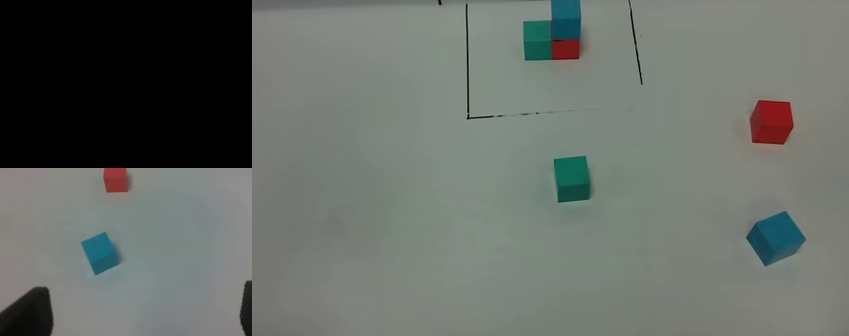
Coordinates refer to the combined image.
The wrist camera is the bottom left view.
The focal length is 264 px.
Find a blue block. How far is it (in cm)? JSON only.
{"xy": [99, 252], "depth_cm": 37.7}
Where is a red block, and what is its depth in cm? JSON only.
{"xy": [115, 177], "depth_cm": 47.2}
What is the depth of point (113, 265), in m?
0.402
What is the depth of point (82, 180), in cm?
53.4
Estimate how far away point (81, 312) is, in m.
0.361
